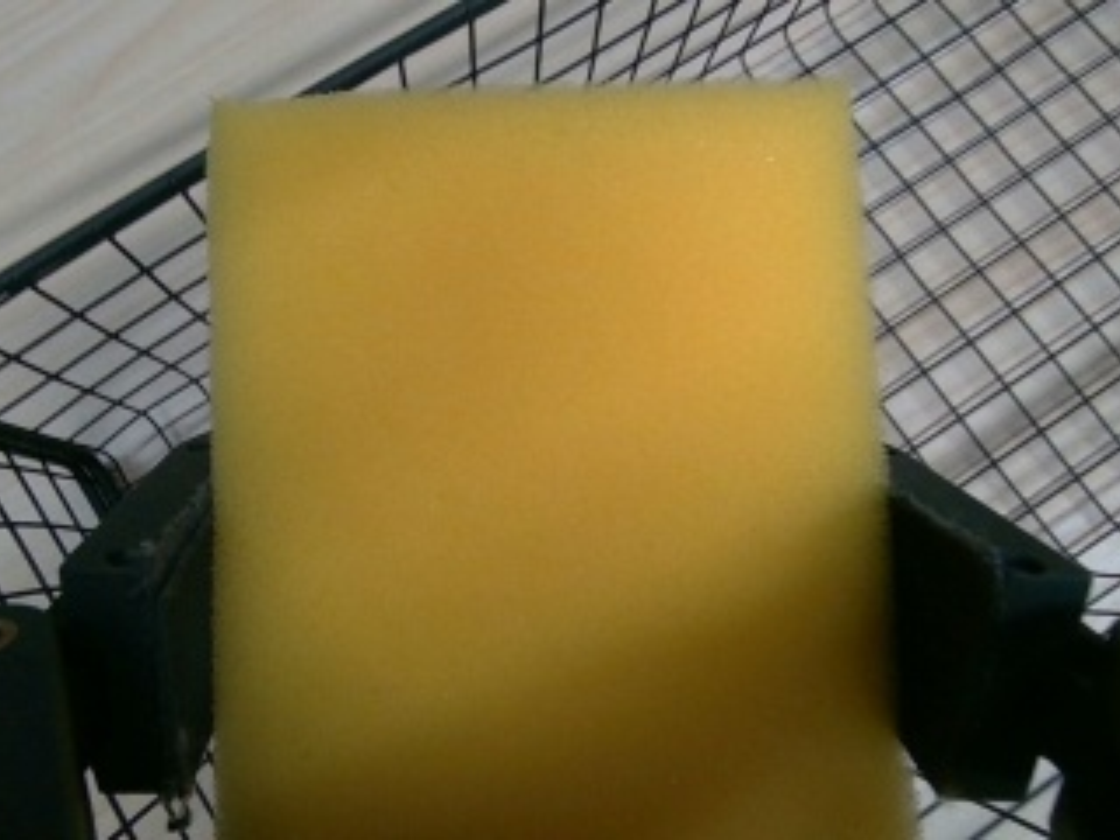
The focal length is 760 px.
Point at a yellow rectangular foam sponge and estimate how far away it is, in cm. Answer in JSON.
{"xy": [551, 484], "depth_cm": 7.5}
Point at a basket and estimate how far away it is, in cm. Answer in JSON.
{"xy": [1027, 99], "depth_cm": 18.9}
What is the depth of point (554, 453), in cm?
7.5
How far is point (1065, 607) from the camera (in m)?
0.064
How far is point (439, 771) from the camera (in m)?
0.073
